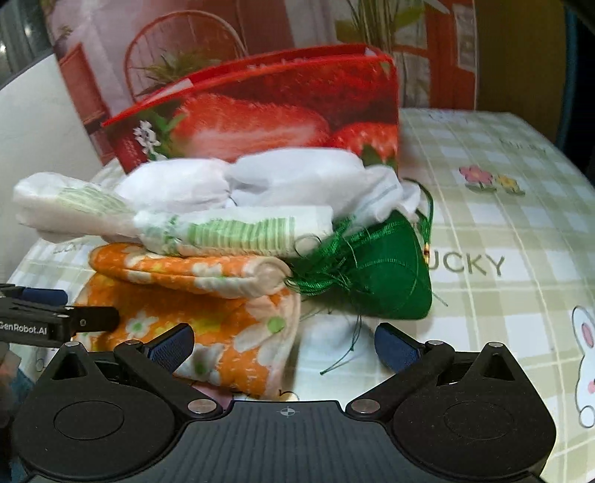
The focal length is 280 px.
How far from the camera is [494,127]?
13.28 inches

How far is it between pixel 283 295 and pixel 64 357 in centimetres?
12.8

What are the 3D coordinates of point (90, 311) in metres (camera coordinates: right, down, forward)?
(-0.136, 0.037, 0.155)

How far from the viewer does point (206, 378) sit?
150mm

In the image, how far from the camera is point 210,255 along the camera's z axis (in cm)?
16.4

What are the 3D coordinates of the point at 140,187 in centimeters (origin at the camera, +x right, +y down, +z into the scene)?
(-12.1, -5.9, 20.2)

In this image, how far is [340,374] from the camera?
147 mm

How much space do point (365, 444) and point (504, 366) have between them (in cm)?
5.7

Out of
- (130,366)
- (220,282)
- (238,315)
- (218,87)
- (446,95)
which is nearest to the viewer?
(130,366)

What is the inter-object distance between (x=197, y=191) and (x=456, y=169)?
0.28 meters

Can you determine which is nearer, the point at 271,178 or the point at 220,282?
the point at 220,282

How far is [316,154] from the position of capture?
0.20 meters

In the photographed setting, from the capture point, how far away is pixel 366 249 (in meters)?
0.15

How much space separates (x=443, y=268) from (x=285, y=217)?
0.13 meters

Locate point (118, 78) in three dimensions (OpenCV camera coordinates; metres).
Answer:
(-0.519, -0.559, 0.605)

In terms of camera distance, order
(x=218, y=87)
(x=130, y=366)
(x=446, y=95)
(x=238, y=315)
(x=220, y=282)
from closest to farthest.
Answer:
(x=130, y=366), (x=220, y=282), (x=238, y=315), (x=218, y=87), (x=446, y=95)

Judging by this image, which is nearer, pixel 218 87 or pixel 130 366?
pixel 130 366

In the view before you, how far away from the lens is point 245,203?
20.8 centimetres

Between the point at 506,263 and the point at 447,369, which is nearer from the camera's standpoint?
the point at 447,369

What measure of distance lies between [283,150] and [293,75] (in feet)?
0.21

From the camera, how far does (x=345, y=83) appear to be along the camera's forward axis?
185 mm

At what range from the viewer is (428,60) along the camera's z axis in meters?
0.40

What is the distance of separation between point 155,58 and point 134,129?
54.3cm
